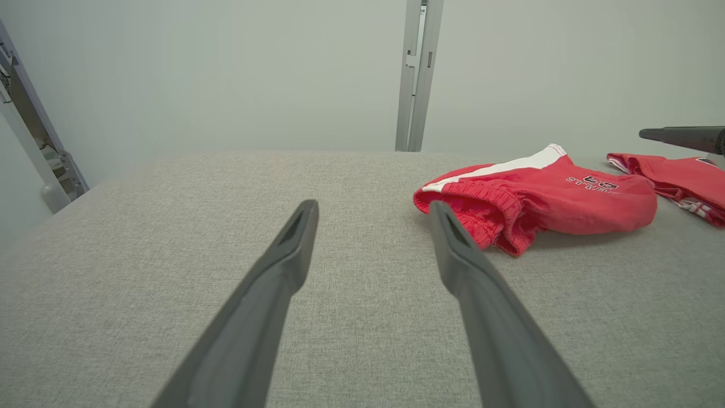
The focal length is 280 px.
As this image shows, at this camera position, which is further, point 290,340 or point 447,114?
point 447,114

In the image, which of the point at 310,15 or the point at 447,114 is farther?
the point at 447,114

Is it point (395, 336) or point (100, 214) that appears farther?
point (100, 214)

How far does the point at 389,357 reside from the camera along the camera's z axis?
0.190 m

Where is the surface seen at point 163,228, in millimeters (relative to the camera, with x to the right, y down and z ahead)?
(-215, 38, 294)

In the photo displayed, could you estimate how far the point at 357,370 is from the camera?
0.603ft

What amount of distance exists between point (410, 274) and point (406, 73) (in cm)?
58.7

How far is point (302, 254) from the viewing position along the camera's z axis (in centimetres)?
8.3

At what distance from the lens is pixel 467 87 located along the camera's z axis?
2.322 ft

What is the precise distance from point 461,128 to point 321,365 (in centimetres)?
72.3

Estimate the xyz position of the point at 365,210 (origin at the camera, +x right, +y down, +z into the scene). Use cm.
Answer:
(0.4, 1.9, 31.9)

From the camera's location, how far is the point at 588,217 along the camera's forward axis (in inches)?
9.60

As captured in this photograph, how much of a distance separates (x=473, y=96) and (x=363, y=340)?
699 millimetres

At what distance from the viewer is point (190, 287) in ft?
0.764

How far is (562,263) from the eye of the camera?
25.7cm

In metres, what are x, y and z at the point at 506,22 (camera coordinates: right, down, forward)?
(0.336, -0.399, 0.629)

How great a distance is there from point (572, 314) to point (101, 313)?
380mm

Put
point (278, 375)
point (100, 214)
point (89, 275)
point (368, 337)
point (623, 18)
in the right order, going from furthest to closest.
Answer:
1. point (623, 18)
2. point (100, 214)
3. point (89, 275)
4. point (368, 337)
5. point (278, 375)

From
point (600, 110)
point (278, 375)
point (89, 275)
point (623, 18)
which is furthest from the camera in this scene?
point (600, 110)

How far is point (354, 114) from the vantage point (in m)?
0.745

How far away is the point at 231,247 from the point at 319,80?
1.799 feet

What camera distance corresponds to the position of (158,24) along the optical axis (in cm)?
62.2

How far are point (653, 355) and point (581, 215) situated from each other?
116 mm
